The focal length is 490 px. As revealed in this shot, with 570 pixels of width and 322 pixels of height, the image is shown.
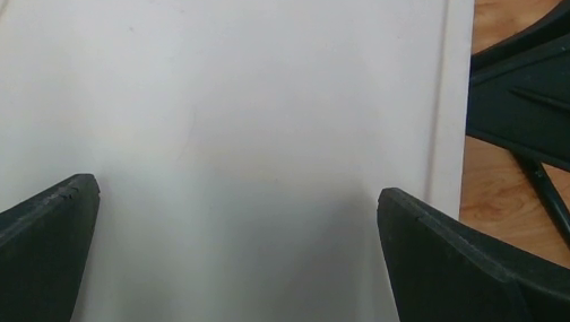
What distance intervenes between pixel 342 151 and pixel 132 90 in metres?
0.073

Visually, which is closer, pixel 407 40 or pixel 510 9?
pixel 407 40

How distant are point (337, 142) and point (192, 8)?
0.232 feet

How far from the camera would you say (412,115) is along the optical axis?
0.568ft

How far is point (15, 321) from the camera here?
93mm

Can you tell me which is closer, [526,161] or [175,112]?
[175,112]

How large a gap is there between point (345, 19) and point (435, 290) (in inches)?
4.24

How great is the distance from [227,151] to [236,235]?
27mm

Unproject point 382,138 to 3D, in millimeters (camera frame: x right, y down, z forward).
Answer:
(32, -8, 169)

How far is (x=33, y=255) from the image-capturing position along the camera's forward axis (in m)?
0.100

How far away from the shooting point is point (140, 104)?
158mm

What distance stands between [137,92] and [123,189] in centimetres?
3.3

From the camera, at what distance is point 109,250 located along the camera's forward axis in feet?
0.465

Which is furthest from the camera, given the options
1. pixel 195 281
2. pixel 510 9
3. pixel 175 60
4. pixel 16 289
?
pixel 510 9

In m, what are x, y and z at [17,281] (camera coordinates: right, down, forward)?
(-0.053, 0.024, 0.094)

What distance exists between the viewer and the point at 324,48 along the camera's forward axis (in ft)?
0.579

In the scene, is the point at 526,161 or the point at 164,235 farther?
the point at 526,161

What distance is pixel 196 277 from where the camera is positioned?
0.144 meters

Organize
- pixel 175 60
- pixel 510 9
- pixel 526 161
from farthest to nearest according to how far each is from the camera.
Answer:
pixel 510 9, pixel 526 161, pixel 175 60

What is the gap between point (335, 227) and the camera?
0.156 metres

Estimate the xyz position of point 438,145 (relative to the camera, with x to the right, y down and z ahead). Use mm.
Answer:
(51, -6, 170)

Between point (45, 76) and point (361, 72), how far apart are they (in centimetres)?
10.8

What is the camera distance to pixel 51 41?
15.8 cm
